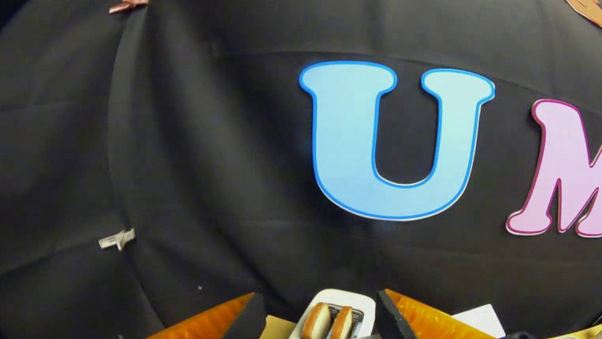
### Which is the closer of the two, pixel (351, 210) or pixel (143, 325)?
Pixel (351, 210).

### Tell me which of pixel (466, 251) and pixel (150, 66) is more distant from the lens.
Pixel (150, 66).

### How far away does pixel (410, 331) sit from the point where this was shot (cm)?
Approx. 8.8 centimeters.

